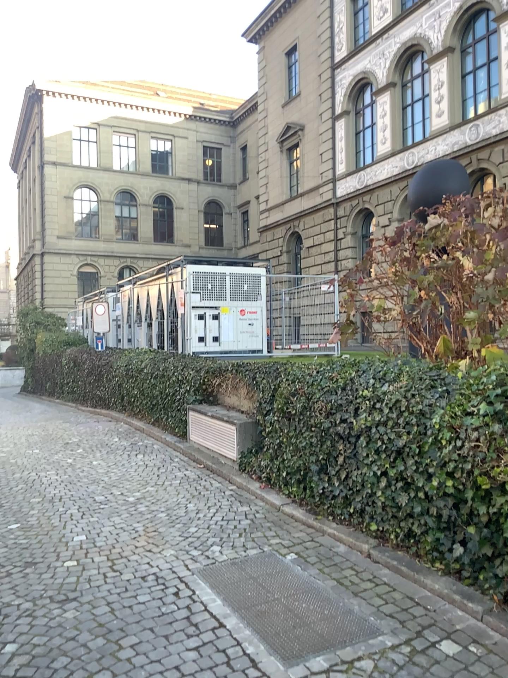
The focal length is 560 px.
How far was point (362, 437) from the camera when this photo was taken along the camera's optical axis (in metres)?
4.45

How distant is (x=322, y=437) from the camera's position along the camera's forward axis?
194 inches

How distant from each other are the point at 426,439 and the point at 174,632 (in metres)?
1.96

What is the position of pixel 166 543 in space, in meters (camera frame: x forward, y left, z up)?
(4.37, 0.67, -1.64)

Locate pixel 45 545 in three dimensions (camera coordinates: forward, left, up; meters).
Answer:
(4.37, 1.62, -1.66)

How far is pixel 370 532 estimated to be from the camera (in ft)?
14.0

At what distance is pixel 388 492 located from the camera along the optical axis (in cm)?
409

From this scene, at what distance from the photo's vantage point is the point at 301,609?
130 inches

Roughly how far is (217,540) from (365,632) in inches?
64.0

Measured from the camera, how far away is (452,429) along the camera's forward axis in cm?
356

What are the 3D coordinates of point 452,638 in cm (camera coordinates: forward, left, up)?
(296, -105, -162)

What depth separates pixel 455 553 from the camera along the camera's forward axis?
11.6 feet

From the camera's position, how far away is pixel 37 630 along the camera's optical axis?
10.3 ft

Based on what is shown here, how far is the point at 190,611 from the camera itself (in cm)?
333
